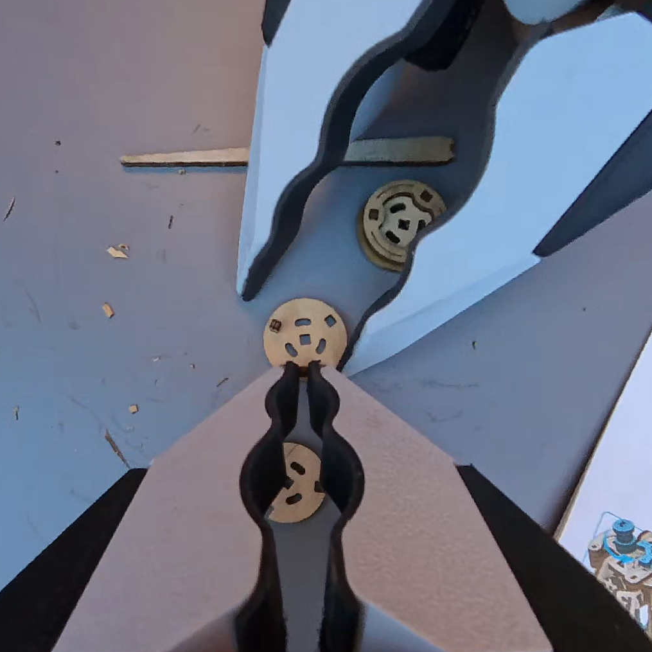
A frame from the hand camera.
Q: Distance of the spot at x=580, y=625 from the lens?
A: 0.063m.
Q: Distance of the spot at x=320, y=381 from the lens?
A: 0.125m.
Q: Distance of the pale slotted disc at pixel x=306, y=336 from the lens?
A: 0.164m.
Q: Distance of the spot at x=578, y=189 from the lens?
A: 0.112m.
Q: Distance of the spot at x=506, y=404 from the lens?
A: 0.162m.
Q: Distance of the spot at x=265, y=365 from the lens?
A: 0.161m.
